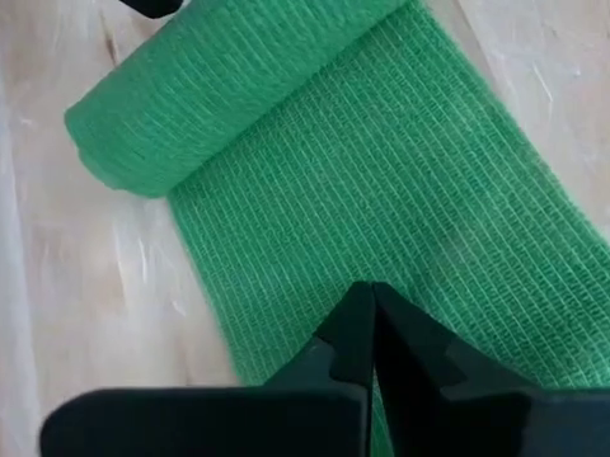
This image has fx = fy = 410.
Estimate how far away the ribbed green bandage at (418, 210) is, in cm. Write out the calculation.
Real size: about 9.9 cm
Endpoints: (231, 351), (522, 133)
Size in pixels = sqrt((522 - 231)^2 + (351 - 133)^2) = 364 px
Depth = focal length * real size / size in pixels = 410 * 9.9 / 364 = 11.2 cm
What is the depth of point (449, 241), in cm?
10.4
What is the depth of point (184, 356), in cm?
12.4
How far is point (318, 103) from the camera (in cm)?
12.1
